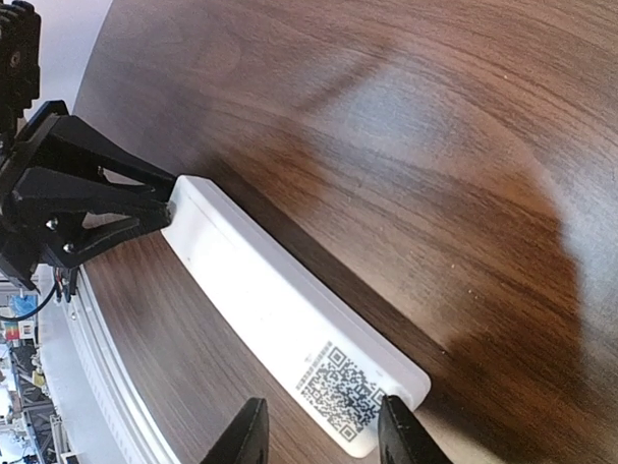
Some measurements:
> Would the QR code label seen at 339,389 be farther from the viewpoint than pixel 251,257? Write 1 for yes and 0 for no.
0
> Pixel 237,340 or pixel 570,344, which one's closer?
Pixel 570,344.
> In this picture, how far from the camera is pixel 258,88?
Roughly 16.4cm.
